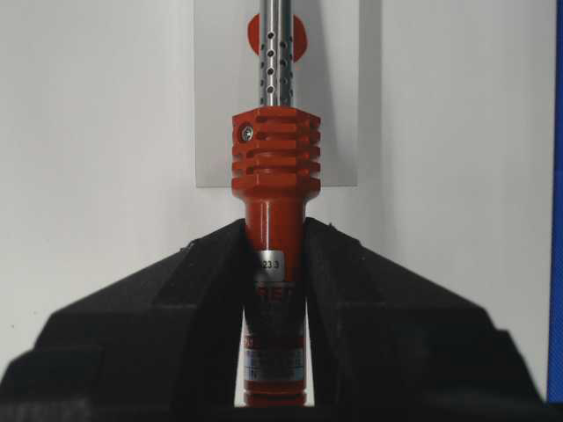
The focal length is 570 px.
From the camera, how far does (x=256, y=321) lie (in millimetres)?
145

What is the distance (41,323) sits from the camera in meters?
0.198

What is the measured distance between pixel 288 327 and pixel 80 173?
98mm

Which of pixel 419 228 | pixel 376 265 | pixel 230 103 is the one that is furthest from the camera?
pixel 419 228

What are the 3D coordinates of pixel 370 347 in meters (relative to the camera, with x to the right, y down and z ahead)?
(0.012, 0.016, 0.072)

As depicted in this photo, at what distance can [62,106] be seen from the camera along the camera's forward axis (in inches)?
7.65

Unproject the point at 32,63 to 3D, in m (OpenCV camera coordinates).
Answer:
(-0.083, -0.052, 0.192)

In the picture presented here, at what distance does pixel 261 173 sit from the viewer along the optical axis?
0.474 feet

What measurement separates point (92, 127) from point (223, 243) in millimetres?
98

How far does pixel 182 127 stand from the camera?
0.657ft

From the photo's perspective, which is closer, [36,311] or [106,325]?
[106,325]

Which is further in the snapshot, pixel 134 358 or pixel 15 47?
pixel 15 47

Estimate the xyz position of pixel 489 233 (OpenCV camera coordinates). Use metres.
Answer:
(0.081, 0.005, 0.220)

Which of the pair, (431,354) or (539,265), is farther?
(539,265)

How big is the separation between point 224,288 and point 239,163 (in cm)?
5.3

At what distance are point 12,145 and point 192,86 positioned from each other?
0.209ft

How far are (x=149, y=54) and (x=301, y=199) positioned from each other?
0.280ft

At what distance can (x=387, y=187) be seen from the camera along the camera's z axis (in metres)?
0.213

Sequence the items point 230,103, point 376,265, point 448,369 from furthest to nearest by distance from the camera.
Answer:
point 230,103 > point 376,265 > point 448,369

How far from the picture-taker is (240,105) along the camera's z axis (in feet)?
0.619

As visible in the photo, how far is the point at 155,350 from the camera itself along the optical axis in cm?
7.0

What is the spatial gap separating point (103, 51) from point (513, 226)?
16.4 cm

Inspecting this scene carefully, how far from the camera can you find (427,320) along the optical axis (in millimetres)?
76
